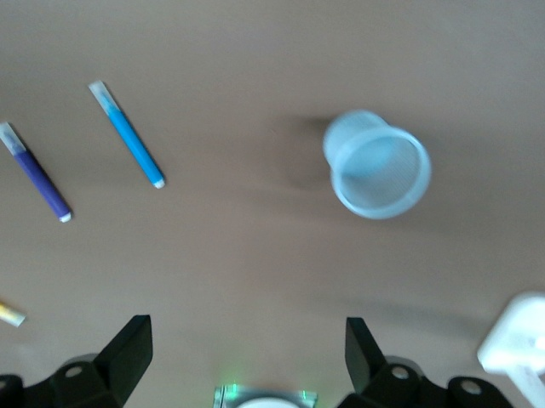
**The blue marker located at [117, 119] is to the right of the end effector, true?
A) Yes
B) No**
B

**How far left/right must the TCP travel to sit in line with the purple pen?
A) left by 28.6cm
B) right by 28.6cm**
A

**Is the pale blue cup sitting left or right of the fingertips?
A) left
B) right**
B

**How much farther forward along the gripper's axis is the purple pen than the fingertips?
A) 24.3cm
B) 16.7cm**
A

